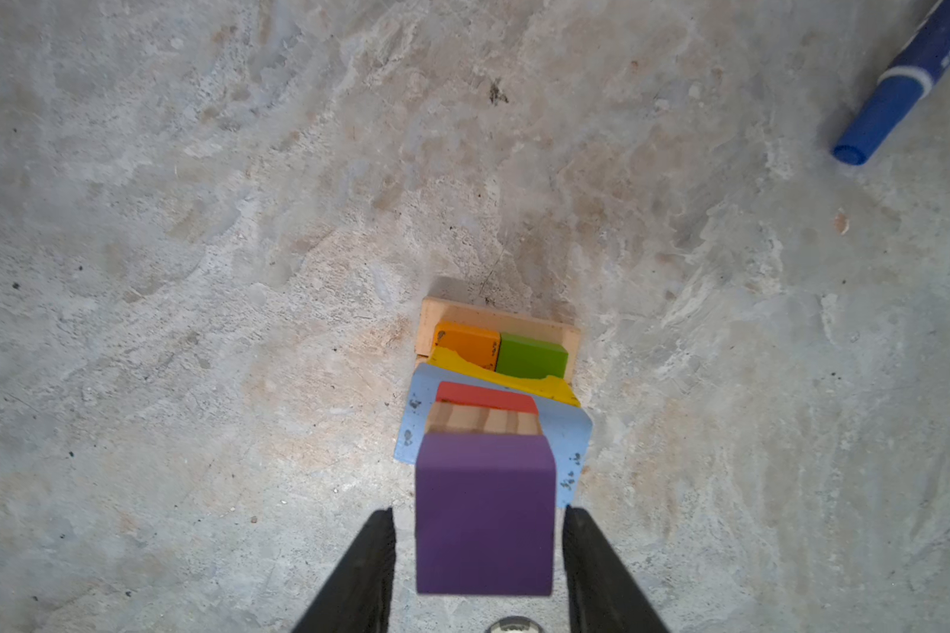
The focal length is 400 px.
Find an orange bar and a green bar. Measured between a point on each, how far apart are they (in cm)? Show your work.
Orange bar: pixel (466, 344), depth ≈ 17.0 cm
Green bar: pixel (531, 355), depth ≈ 17.1 cm
Offset in the image plane ≈ 2.8 cm
Depth offset = 17.1 − 17.0 = 0.1 cm
Straight-line distance = √(offset in the image plane² + depth offset²) = √(2.8² + 0.1²) = 2.8 cm
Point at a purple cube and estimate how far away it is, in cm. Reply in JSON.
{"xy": [485, 537], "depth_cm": 8.5}
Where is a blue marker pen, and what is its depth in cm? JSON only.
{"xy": [938, 46], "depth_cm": 16.7}
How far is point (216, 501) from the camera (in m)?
0.211
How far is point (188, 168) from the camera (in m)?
0.191
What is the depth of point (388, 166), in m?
0.191
